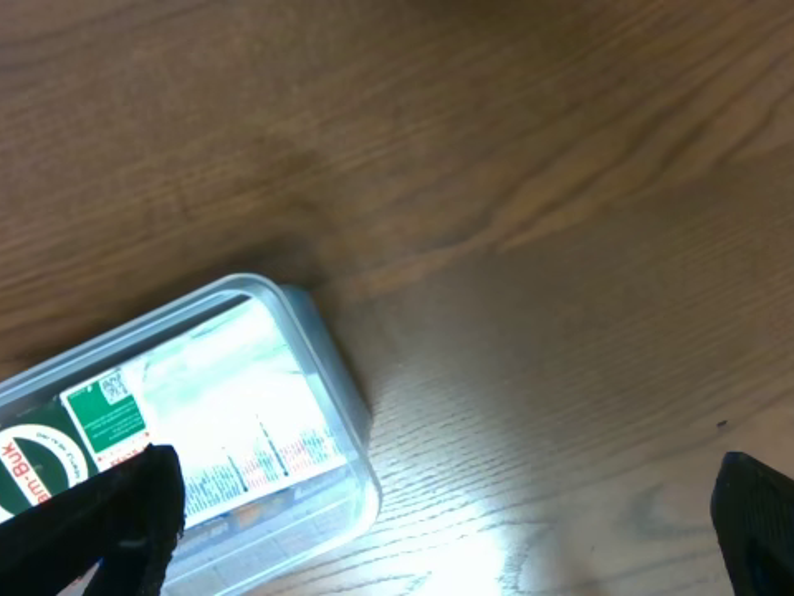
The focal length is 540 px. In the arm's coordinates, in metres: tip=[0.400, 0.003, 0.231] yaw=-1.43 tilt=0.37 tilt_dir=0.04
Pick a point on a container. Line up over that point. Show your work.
Container: at (214, 379)
Spot straight below the gripper: (434, 328)
Gap right in the image ≈ -0.112 m
Gap up in the image ≈ -0.019 m
Image right, in the arm's axes = (cos(yaw), sin(yaw)) = (cos(-1.43), sin(-1.43)) = (0.140, -0.990)
Image up, in the arm's axes = (-sin(yaw), cos(yaw)) = (0.990, 0.140)
Move = gap right × image right + gap up × image up = -0.112 × (0.140, -0.990) + (-0.019) × (0.990, 0.140) = (-0.034, 0.108) m
Target = tip + move = (0.400, 0.003) + (-0.034, 0.108) = (0.366, 0.111) m
Distance to move = √((-0.034)² + 0.108²) = 0.113 m
Lined up already (within 0.02 m)? 0.113 ≥ 0.02, so no
